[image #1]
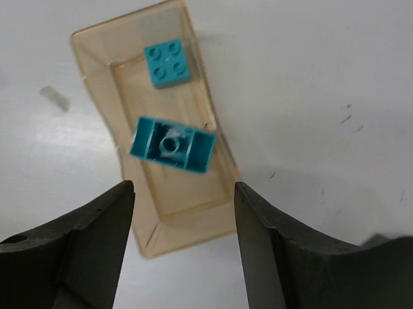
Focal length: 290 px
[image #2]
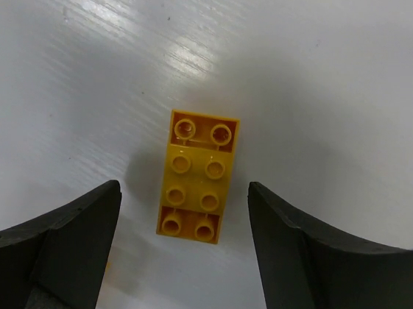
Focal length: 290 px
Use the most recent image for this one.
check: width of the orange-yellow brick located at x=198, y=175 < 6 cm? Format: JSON {"estimate": true}
